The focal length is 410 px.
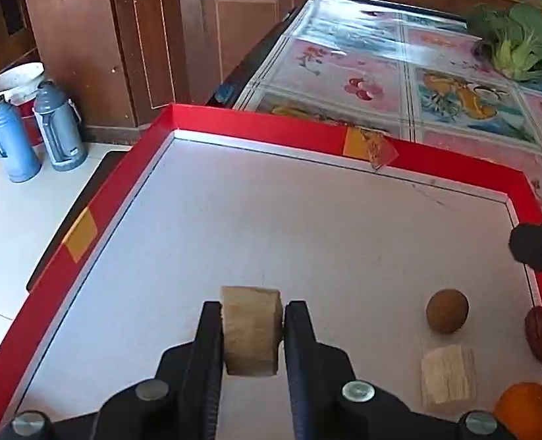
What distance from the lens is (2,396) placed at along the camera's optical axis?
0.437 ft

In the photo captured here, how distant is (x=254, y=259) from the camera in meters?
0.212

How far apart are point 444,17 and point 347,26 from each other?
22.4 cm

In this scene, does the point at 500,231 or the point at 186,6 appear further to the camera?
the point at 186,6

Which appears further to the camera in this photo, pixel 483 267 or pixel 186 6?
pixel 186 6

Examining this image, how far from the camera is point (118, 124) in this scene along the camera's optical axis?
4.966ft

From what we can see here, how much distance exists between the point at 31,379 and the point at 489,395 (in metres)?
0.213

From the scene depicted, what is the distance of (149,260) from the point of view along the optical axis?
0.206m

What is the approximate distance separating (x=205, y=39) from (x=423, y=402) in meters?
1.454

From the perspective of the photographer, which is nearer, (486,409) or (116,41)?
(486,409)

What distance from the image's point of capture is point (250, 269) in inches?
8.15

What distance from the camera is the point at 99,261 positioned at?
0.203 meters

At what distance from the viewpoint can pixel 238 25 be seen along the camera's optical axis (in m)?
1.306

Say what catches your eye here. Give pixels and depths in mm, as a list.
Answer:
- tan fruit chunk (249, 329): 102 mm
- red-rimmed tray (309, 135): 266 mm
- pale chunk (448, 375): 145 mm
- red date (539, 334): 173 mm
- orange (524, 415): 128 mm
- brown longan (446, 309): 174 mm

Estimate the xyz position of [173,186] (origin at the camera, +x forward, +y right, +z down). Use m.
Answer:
(0.246, -0.060, -0.021)

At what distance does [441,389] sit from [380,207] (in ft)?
0.420

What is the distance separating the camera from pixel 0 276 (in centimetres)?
110.6

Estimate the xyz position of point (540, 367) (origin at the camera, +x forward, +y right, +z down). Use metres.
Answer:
(0.168, 0.142, 0.077)
